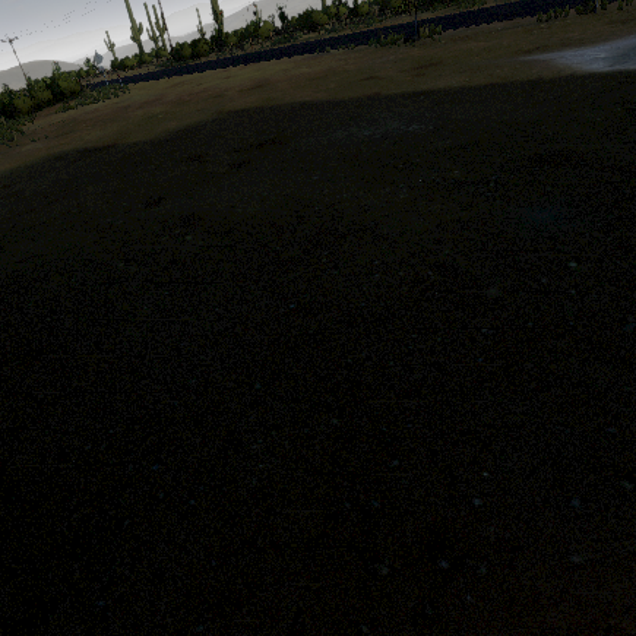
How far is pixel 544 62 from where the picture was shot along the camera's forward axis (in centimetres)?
1136

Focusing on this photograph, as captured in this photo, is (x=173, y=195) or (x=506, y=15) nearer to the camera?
(x=173, y=195)

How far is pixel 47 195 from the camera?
33.1 feet

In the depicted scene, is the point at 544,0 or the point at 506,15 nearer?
the point at 506,15

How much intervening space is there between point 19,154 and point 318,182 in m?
15.9

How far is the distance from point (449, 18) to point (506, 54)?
1425cm

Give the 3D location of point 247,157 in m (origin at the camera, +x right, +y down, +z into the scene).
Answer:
(-1.45, -3.25, 9.40)

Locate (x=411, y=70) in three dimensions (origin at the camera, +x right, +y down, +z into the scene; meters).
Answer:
(2.71, -7.27, 14.15)

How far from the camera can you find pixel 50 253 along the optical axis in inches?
257

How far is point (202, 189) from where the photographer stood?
8020 millimetres

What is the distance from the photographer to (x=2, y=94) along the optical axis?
3635 cm

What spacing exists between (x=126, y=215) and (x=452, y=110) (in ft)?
20.9

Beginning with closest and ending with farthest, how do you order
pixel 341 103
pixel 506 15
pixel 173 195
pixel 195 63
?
pixel 173 195 → pixel 341 103 → pixel 506 15 → pixel 195 63

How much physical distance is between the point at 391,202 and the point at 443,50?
13.0m

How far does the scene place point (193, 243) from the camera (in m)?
5.99

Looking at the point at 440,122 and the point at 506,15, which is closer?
the point at 440,122

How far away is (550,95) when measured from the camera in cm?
873

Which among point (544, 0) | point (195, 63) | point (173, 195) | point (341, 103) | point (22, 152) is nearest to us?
point (173, 195)

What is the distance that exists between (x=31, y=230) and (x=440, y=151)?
277 inches

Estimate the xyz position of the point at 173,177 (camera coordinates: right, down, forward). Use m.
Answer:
(-2.93, -2.80, 9.15)

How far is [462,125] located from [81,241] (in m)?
6.49

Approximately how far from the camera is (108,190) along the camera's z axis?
920 centimetres

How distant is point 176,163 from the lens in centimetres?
1021
